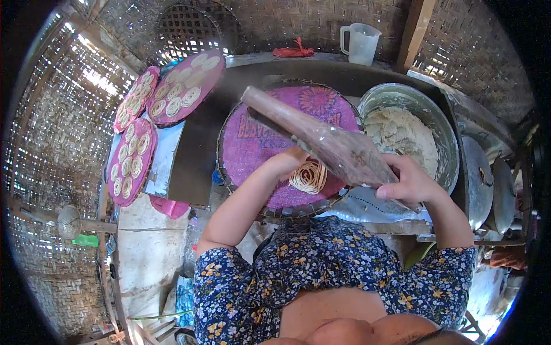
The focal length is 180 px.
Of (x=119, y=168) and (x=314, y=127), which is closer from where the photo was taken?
(x=314, y=127)

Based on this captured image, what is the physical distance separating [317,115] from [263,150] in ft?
0.55

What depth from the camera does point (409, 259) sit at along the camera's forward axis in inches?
37.48

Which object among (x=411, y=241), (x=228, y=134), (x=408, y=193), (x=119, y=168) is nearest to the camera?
(x=408, y=193)

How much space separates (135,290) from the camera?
0.74m

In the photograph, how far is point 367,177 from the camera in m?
0.21

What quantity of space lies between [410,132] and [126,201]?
1029 mm

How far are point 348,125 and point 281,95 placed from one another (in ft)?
0.67

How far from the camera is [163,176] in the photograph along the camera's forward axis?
456mm

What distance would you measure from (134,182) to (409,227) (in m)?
0.98

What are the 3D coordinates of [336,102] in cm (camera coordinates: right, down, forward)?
(16.3, -18.8, 42.4)

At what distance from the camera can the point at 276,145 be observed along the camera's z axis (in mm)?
440

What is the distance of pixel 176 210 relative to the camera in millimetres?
690

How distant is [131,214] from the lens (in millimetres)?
831

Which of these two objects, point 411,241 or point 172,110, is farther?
point 411,241

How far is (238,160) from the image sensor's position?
0.44 metres

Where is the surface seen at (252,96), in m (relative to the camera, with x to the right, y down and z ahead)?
(-0.029, -0.093, 0.198)

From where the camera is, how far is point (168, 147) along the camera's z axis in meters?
0.48

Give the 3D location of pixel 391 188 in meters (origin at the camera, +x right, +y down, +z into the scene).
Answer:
(0.156, 0.020, 0.200)

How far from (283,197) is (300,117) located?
22.8 centimetres

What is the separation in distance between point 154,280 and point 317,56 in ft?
5.92

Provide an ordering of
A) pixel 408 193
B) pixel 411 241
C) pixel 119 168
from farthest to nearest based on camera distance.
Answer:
pixel 411 241 → pixel 119 168 → pixel 408 193

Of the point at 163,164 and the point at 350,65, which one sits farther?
the point at 350,65
